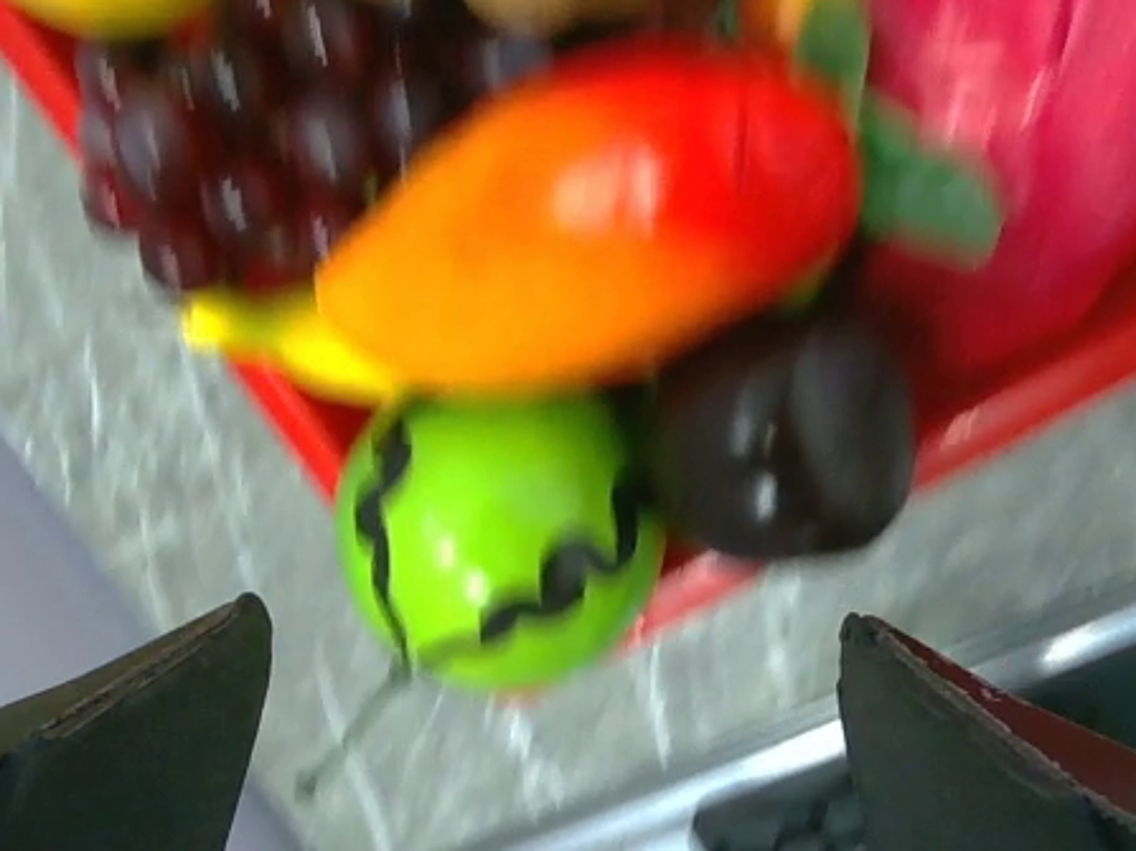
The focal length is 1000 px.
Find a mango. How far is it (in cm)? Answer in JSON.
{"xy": [595, 214], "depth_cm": 17.4}
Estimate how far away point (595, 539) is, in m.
0.224
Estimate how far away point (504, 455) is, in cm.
22.2
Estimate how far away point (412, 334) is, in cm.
20.6
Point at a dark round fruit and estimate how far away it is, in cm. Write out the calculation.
Position in the image: (776, 430)
Endpoints: (662, 510), (906, 379)
Size in the image = sqrt((906 - 662)**2 + (510 - 379)**2) = 277 px
Physical size ~ 6.1 cm
Depth = focal length * physical size / size in the image = 1000 * 6.1 / 277 = 22.0 cm
